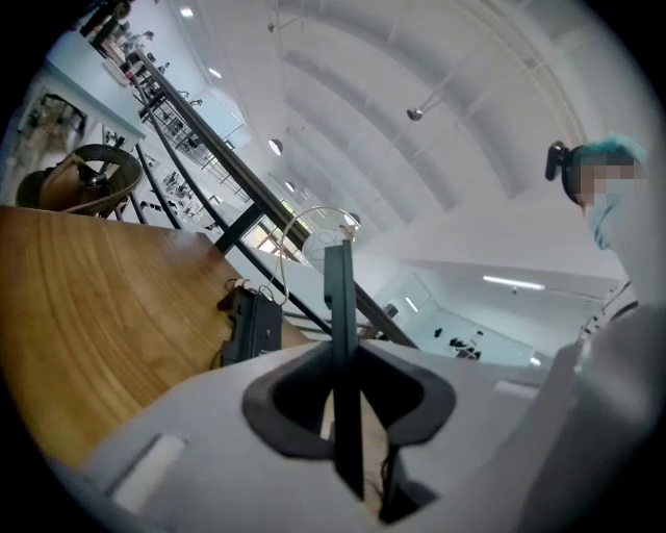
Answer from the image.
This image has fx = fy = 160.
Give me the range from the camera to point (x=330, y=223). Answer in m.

5.81

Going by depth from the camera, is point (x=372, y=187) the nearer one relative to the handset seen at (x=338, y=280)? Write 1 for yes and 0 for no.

0

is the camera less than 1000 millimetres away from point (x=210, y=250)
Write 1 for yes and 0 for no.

1

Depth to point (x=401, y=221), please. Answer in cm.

443

